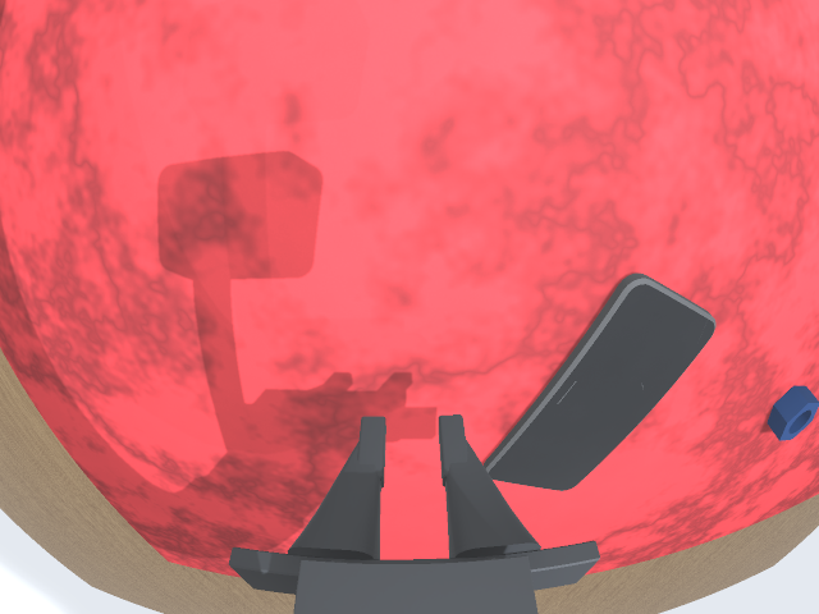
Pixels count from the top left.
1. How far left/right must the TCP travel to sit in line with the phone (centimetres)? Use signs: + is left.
-9.5
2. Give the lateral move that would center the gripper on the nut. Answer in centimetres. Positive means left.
-27.4
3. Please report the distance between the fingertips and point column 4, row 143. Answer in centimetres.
24.1
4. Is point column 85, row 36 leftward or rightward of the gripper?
left
